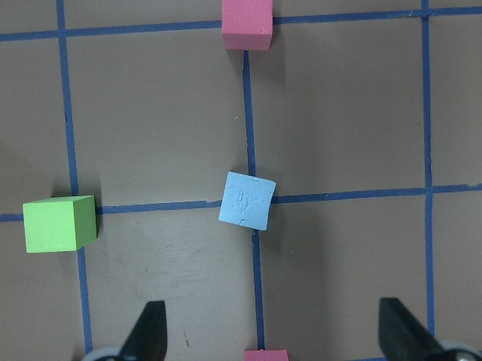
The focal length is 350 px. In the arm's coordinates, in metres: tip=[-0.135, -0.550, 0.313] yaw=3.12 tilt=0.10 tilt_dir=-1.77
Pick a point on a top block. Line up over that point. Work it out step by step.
Top block: at (246, 18)
Where the gripper would land: (251, 226)
Offset right in the picture ≈ 0.000 m
Offset up in the picture ≈ 0.243 m
Picture right, in the arm's axes = (cos(yaw), sin(yaw)) = (cos(3.12), sin(3.12)) = (-1.000, 0.022)
Picture up, in the arm's axes = (-sin(yaw), cos(yaw)) = (-0.022, -1.000)
Move = offset right * picture right + offset up * picture up = 0.000 * (-1.000, 0.022) + 0.243 * (-0.022, -1.000) = (-0.005, -0.243) m
Goal = tip + move = (-0.135, -0.550) + (-0.005, -0.243) = (-0.140, -0.793) m
Distance to move = sqrt((-0.005)^2 + (-0.243)^2) = 0.243 m
Lined up before moving (within 0.02 m)? 0.243 >= 0.02, so no
